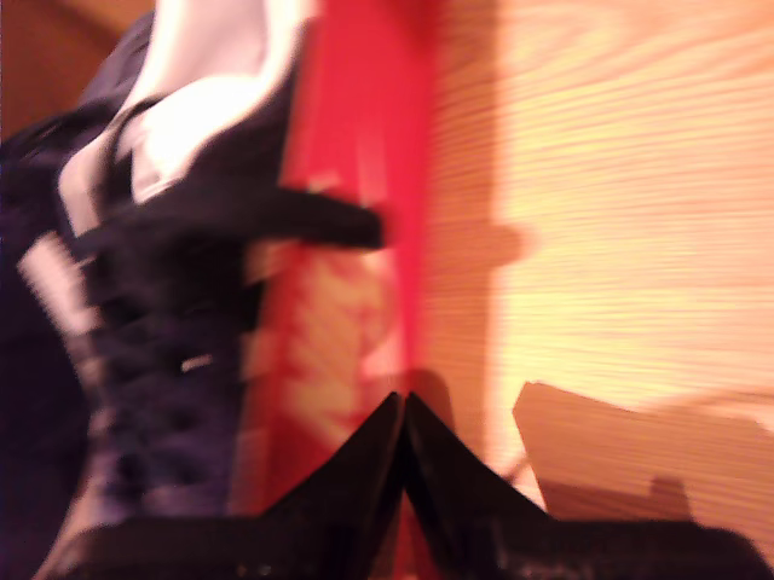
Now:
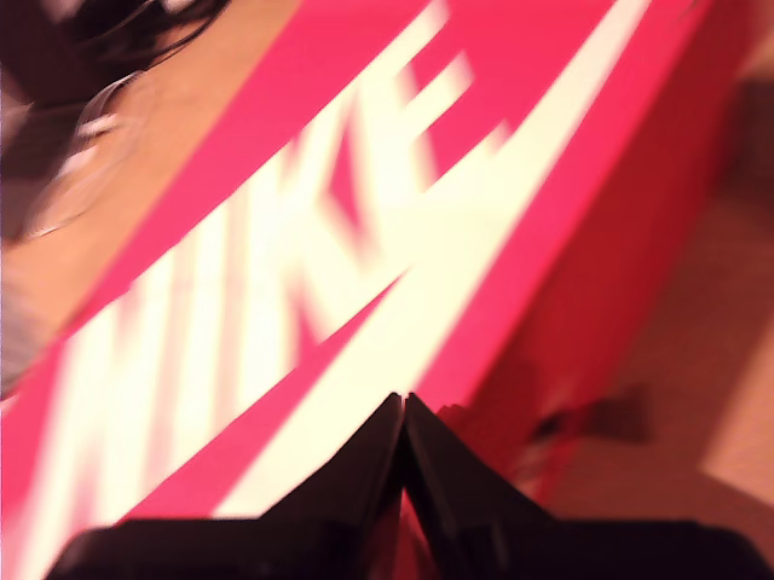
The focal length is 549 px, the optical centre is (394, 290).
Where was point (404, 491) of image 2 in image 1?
on the gripper
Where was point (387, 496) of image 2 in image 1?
on the gripper
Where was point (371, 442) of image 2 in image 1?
on the gripper
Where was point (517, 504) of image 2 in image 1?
on the gripper
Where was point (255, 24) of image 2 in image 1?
out of view
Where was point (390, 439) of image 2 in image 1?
on the gripper
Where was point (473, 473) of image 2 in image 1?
on the gripper
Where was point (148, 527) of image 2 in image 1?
on the gripper
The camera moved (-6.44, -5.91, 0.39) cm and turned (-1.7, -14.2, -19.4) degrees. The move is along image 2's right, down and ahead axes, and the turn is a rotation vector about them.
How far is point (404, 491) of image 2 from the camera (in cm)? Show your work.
Same point in image 1: it moves with the camera, so can't triangulate
Depth by eye ≈ 11.7 cm
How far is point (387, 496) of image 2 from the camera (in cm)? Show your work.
Same point in image 1: it moves with the camera, so can't triangulate
Depth by eye ≈ 9.8 cm
